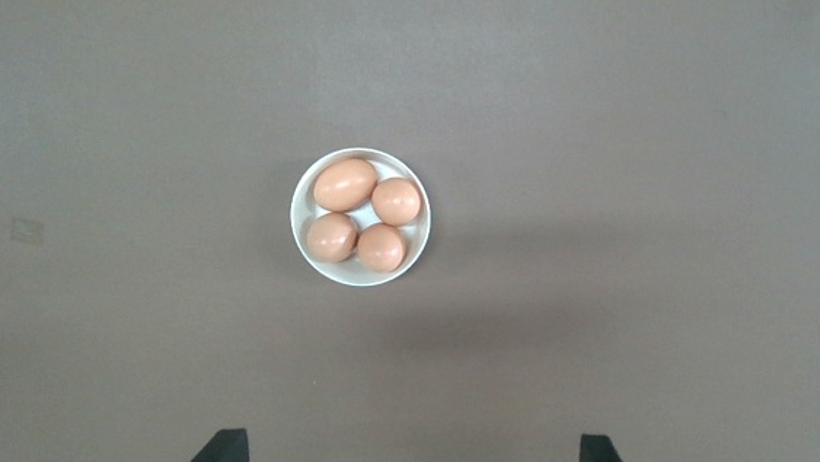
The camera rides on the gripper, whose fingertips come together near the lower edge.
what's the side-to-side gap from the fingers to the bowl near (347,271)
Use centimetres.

Left 8.2 centimetres.

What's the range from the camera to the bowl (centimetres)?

49.8 centimetres.

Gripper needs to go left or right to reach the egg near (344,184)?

Left.

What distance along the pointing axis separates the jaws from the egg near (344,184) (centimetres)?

33.1 centimetres.

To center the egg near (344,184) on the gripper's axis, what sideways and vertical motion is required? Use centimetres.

Left 8.2 centimetres, up 7.1 centimetres.

